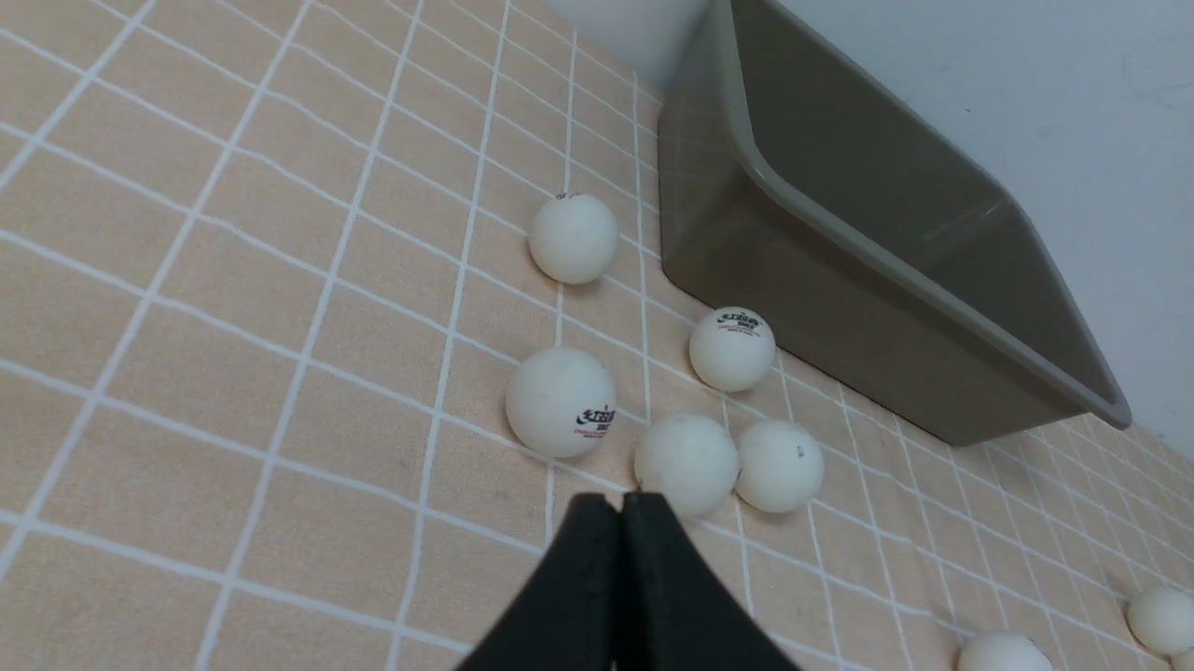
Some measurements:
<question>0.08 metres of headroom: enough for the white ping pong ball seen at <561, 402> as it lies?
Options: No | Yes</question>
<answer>Yes</answer>
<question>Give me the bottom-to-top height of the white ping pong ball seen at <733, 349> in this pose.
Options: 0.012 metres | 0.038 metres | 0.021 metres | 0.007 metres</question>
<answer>0.038 metres</answer>
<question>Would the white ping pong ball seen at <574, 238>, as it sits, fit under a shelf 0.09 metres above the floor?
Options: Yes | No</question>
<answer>Yes</answer>
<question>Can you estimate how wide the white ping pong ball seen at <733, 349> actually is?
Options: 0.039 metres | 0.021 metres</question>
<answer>0.039 metres</answer>
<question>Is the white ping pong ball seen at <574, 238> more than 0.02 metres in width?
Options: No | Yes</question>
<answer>Yes</answer>
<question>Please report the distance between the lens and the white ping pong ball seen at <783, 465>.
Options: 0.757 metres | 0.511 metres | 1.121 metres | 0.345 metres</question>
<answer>0.345 metres</answer>
